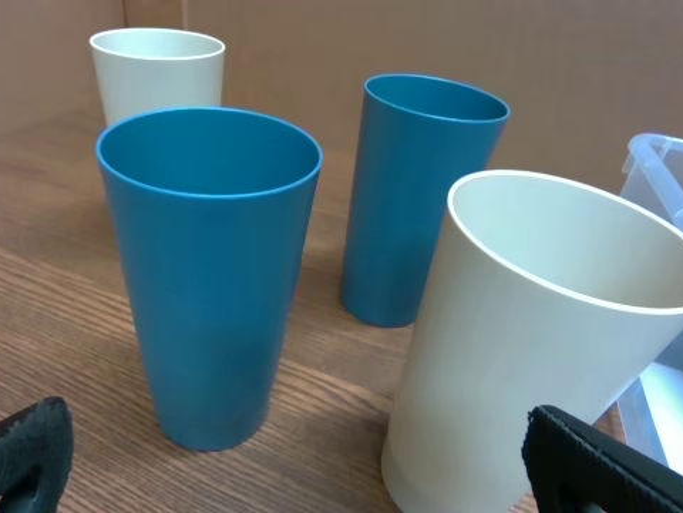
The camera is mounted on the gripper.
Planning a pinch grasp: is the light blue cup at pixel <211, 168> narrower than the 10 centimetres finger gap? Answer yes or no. yes
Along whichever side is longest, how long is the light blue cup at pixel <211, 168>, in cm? 16.3 centimetres
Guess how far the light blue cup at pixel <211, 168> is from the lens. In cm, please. 23.6 centimetres
